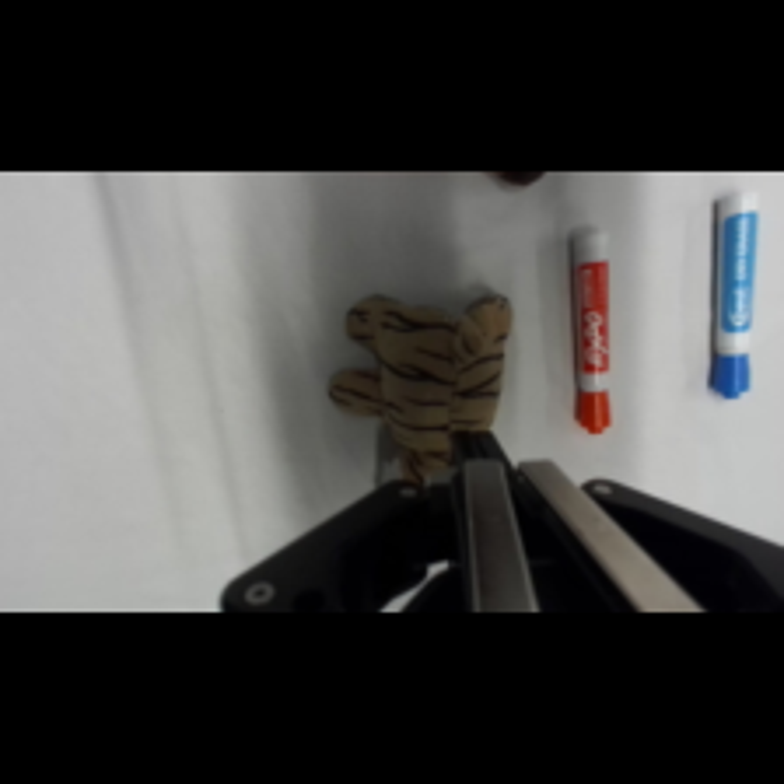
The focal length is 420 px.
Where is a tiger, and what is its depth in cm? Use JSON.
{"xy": [435, 376], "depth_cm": 20.4}
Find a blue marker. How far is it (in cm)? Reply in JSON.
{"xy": [740, 215], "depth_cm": 24.8}
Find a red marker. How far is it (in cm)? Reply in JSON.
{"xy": [589, 246], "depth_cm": 24.4}
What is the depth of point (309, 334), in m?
0.253
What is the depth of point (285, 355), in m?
0.255
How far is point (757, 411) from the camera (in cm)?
28.7
